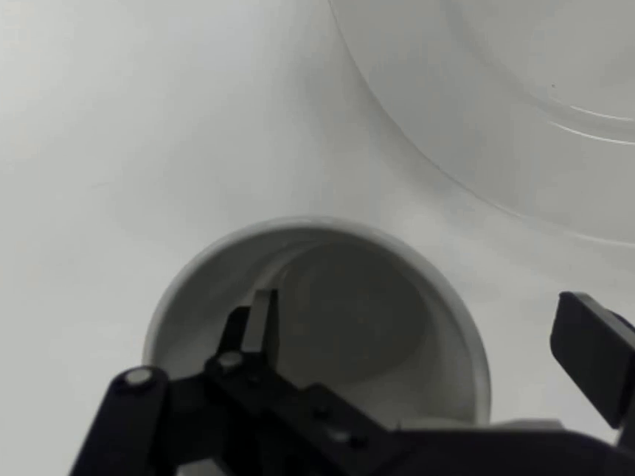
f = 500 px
Q1. Determine whether pixel 184,105 is positioned farther from the camera than pixel 397,14. Yes or no?
A1. yes

Q2. Pixel 69,375 is how far from pixel 573,33? Roughly is fine.
A2. I'd say 28 cm.

Q3. How far off is pixel 613,277 from whoever took this picture? Roughly is fine.
A3. Depth: 21 cm.

Q4. At what distance from the camera does pixel 573,33 appear? Roughly is fine.
A4. The camera is 19 cm from pixel 573,33.

Q5. Distance from camera to pixel 493,292: does it exceed 30 cm? Yes or no?
A5. no

Q6. What's the distance from my viewpoint to pixel 533,141? Roughly is fine.
A6. The depth is 19 cm.

